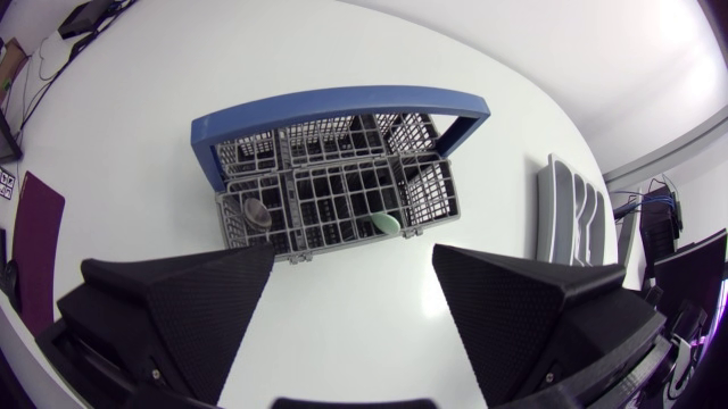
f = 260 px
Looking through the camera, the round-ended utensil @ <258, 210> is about 0.185 m away.
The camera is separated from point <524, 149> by 0.463 m.
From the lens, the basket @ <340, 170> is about 0.228 m away.
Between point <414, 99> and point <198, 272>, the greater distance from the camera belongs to point <414, 99>.
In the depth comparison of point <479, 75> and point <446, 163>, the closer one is point <446, 163>.
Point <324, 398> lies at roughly 0.256 m from the camera.
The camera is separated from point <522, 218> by 0.406 m.
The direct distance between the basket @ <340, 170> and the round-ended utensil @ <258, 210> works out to 0.080 m.
